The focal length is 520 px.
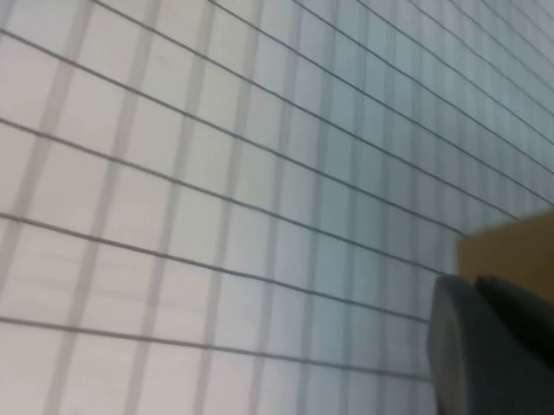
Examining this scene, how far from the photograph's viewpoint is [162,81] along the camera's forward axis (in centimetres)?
34.6

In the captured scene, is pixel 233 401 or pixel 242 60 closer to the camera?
pixel 233 401

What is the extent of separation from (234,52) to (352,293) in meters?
0.21

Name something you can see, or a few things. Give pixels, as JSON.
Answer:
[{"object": "cardboard", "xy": [512, 241]}]

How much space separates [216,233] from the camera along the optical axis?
1.126ft

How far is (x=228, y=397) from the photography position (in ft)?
1.04

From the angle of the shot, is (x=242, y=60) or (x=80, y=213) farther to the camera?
(x=242, y=60)

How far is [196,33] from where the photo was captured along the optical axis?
1.231 ft

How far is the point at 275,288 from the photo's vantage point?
364mm

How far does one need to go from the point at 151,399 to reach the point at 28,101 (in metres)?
0.17

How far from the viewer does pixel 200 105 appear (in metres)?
0.36

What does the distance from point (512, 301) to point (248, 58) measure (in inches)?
13.34

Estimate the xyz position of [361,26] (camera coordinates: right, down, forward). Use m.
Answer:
(0.089, -0.184, 0.515)

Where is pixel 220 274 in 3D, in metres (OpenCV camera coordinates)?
(-0.032, 0.040, 0.337)

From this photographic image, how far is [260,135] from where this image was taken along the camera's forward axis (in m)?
0.39

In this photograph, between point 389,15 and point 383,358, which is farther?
point 389,15

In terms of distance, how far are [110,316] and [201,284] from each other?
62mm

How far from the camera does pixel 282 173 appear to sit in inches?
15.67
